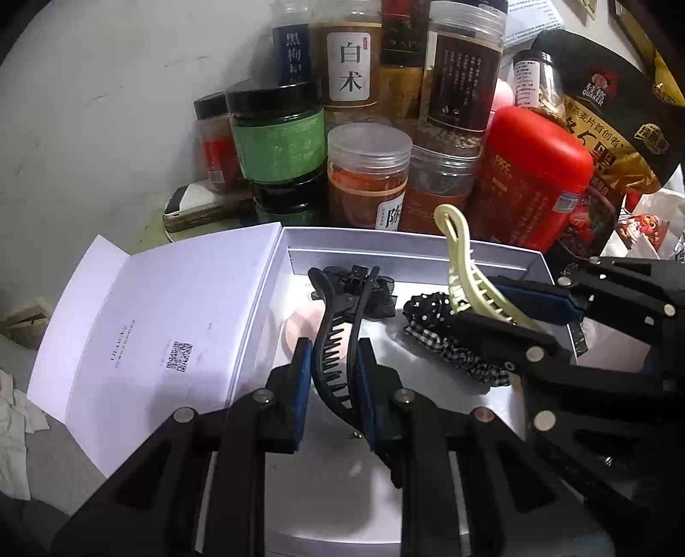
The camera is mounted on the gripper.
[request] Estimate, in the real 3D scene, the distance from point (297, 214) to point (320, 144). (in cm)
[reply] 5.8
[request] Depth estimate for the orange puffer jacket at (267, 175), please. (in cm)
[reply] Not visible
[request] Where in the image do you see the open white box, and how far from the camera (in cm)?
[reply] (411, 253), 19.9 centimeters
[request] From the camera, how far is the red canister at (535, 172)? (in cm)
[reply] 14.0
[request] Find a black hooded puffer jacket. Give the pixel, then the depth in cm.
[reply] Black hooded puffer jacket not visible
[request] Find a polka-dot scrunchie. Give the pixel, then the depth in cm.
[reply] (433, 313), 17.1 centimeters
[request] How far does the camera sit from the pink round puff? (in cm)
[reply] 17.9
